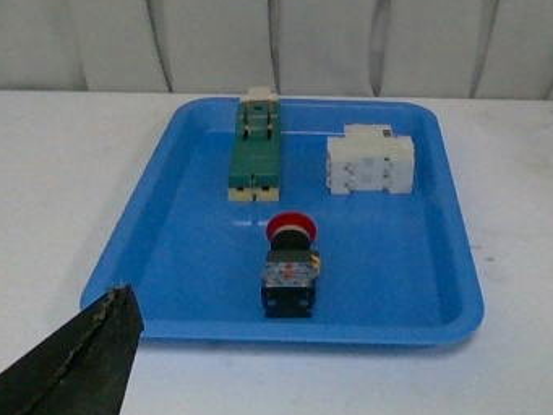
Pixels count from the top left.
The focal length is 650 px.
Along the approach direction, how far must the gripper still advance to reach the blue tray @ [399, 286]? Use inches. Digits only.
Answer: 11.5
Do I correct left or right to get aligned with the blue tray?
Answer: right
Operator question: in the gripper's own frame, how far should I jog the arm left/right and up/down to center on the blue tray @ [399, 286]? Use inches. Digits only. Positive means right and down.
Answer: [1.7, 10.0]
